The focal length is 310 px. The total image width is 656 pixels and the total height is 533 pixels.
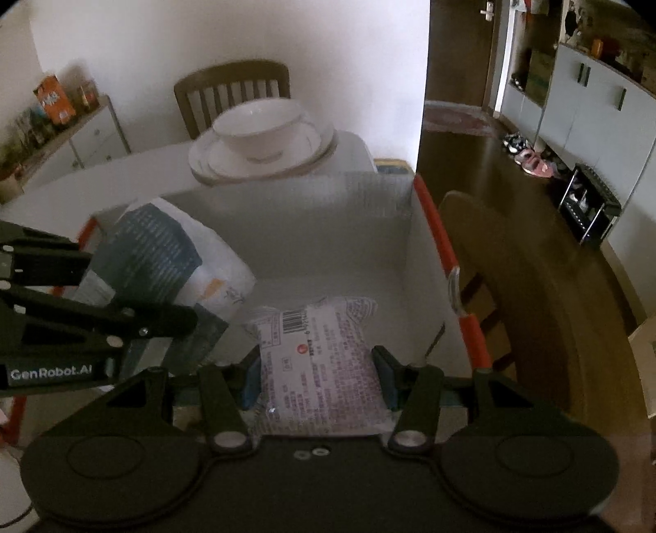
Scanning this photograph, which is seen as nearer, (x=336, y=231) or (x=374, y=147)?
(x=336, y=231)

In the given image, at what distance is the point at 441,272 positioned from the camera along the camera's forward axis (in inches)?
6.52

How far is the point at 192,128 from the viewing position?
1023 millimetres

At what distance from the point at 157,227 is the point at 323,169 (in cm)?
30.2

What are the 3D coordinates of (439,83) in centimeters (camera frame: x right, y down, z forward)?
(104.3, -176.7, 217.6)

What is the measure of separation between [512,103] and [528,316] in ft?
8.830

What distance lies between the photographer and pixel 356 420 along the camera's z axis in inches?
4.11

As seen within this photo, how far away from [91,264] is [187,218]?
0.203 feet

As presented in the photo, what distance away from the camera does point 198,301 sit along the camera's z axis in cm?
16.7

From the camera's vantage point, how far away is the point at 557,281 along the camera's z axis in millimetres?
1149

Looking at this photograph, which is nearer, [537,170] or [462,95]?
[537,170]

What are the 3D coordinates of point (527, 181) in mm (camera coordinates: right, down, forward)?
(1365, -667, 1631)

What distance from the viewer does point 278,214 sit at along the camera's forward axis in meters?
0.230

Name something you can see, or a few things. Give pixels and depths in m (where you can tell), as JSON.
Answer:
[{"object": "pale pink-printed packet", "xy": [324, 356], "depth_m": 0.121}, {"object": "orange carton", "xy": [53, 98]}, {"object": "wooden chair", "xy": [234, 90], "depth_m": 0.939}, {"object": "small black rack", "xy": [591, 209]}, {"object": "open white cardboard box", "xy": [311, 230], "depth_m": 0.245}]

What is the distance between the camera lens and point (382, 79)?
0.934 metres

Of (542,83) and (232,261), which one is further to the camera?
(542,83)

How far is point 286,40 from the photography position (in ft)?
2.673
